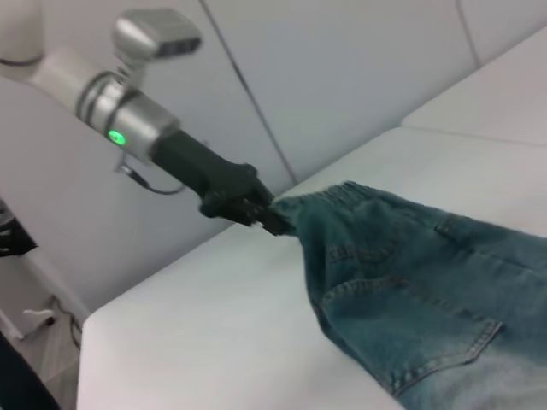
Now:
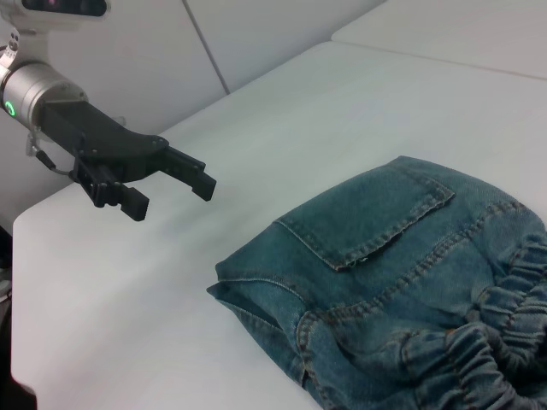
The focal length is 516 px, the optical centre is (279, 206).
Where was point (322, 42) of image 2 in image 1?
[391, 128]
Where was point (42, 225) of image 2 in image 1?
[112, 327]
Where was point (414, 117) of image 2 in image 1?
[504, 210]
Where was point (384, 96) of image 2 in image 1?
[465, 186]
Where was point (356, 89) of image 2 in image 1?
[433, 178]
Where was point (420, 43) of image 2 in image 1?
[499, 127]
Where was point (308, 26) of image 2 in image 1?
[375, 114]
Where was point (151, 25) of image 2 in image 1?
[221, 123]
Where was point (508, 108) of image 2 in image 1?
out of view
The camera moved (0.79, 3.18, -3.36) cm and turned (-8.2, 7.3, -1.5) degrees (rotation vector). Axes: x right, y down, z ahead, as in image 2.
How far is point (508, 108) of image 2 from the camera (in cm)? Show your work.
Same point in image 1: out of view, so can't triangulate
Depth ≈ 52.3 cm
